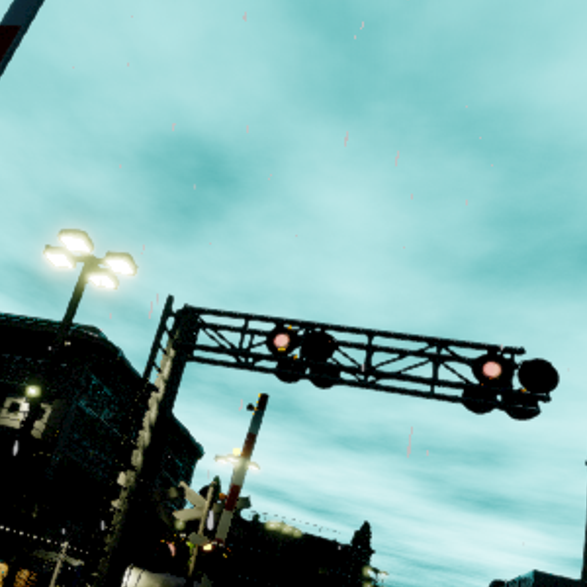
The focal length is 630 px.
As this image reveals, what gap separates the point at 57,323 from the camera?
34.7m

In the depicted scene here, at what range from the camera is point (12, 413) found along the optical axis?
32.0 meters

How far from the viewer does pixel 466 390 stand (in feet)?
42.6

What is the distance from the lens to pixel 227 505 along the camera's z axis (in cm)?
1391

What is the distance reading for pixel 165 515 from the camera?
43.1 ft

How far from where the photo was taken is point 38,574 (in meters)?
26.8

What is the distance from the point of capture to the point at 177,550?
13199 mm

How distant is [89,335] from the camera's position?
3253cm
